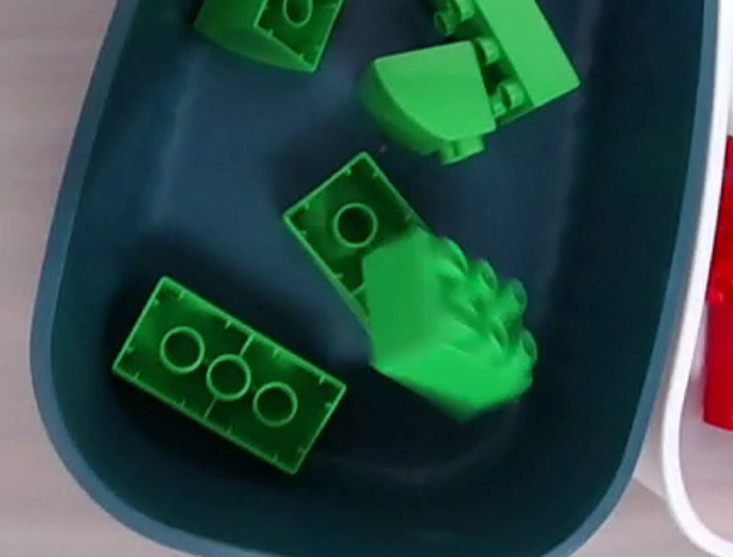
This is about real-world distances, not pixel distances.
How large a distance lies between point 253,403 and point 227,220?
0.192 ft

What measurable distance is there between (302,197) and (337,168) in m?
0.015

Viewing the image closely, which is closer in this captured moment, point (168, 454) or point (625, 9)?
point (168, 454)

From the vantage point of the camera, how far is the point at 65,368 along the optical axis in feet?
0.538

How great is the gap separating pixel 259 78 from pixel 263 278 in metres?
0.065

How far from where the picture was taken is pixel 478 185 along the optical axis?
237 millimetres

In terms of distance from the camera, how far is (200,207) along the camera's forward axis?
22.0 cm

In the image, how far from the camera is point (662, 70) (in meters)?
0.203

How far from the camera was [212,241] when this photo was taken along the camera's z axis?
0.725 ft

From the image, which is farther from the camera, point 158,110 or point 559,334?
point 559,334

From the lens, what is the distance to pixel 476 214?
0.237 m

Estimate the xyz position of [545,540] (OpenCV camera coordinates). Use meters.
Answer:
(0.050, 0.071, 0.181)

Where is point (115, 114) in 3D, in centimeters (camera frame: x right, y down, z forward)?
(-6.2, -4.2, 16.8)

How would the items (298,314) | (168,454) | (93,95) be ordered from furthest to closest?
(298,314), (168,454), (93,95)

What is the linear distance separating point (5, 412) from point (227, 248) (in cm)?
9.3

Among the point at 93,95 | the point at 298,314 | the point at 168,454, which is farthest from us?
the point at 298,314

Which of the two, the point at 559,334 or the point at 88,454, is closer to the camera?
the point at 88,454

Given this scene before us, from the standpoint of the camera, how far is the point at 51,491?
21.3 cm

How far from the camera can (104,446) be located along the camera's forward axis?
171 mm

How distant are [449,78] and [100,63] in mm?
99

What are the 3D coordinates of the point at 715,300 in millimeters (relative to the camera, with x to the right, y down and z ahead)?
(132, 6, 245)

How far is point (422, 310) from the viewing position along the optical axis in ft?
0.582

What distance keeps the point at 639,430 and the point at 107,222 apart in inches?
6.12
